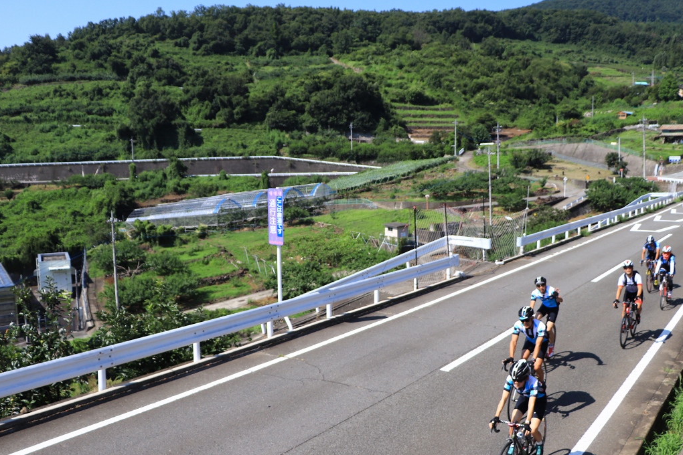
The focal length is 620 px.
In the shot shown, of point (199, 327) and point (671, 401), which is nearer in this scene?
point (671, 401)

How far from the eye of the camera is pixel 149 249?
40.3 m

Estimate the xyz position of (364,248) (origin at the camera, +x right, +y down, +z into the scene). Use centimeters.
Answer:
(124, 113, 3329)

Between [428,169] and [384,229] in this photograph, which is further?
[428,169]

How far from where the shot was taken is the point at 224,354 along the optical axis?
1093cm

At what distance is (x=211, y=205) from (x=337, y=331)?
118ft

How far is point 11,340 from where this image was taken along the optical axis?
13.6 m

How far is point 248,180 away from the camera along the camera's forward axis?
69.2m

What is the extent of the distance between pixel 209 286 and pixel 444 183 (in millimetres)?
30693

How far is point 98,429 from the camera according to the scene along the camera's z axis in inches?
318

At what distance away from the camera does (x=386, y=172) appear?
66852mm

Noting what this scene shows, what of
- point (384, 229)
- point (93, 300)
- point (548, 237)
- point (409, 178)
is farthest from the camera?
point (409, 178)

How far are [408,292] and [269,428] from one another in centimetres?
831

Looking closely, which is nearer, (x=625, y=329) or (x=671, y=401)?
(x=671, y=401)

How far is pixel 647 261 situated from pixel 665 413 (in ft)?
26.6

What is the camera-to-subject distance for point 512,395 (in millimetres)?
9307

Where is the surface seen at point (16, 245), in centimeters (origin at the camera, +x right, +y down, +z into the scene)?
(-2182, 119, 4253)

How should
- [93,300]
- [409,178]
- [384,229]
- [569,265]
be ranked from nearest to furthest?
[569,265], [93,300], [384,229], [409,178]

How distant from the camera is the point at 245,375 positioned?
10107 millimetres

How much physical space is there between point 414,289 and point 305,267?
34.4ft

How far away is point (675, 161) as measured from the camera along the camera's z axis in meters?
73.6

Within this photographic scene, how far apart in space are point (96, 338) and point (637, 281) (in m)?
10.3

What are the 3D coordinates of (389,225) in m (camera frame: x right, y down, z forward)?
(2.64, -0.09, 34.12)
